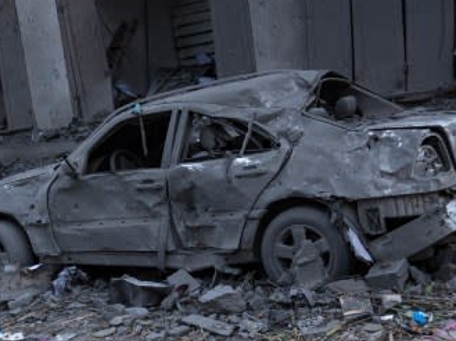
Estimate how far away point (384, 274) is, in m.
5.543
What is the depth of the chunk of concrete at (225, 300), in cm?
593.0
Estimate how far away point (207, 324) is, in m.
5.582
